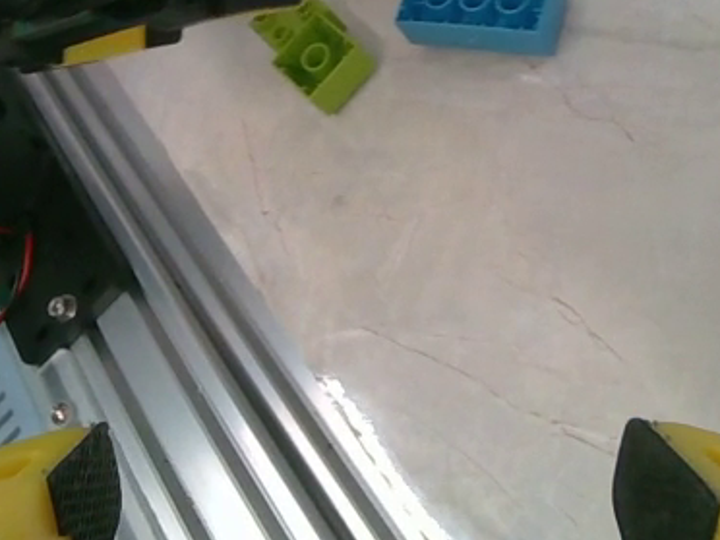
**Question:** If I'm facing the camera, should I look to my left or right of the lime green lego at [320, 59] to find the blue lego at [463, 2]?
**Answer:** left

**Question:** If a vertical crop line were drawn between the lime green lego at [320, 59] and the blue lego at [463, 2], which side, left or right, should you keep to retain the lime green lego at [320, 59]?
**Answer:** left

